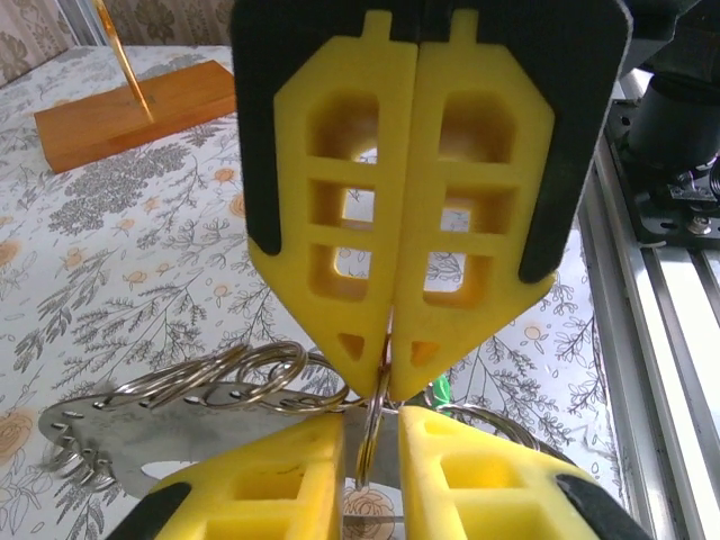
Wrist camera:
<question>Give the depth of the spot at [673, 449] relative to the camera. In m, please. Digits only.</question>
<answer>0.207</answer>
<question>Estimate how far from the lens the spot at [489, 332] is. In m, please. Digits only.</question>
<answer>0.075</answer>
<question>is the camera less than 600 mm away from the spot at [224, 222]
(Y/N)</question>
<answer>Y</answer>
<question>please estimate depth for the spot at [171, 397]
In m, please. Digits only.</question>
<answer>0.095</answer>
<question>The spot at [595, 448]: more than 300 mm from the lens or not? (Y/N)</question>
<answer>N</answer>
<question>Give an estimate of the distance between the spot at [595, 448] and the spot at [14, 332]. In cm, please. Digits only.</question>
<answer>35.4</answer>
